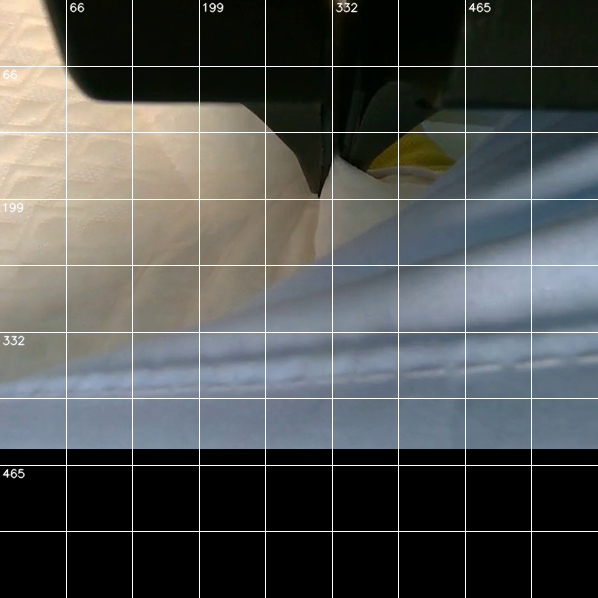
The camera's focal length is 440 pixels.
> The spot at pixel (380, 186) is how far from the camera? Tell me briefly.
Estimated at 11.8 cm.
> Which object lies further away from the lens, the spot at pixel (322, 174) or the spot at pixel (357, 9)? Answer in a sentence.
I think the spot at pixel (322, 174).
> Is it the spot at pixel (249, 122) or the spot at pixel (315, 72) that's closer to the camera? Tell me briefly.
Going with the spot at pixel (315, 72).
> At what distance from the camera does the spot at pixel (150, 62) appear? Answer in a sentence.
Its depth is about 3.3 cm.
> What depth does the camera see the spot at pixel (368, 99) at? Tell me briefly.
Roughly 7.2 cm from the viewpoint.
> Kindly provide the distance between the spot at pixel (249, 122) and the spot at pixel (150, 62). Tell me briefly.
Looks like 15.0 cm.
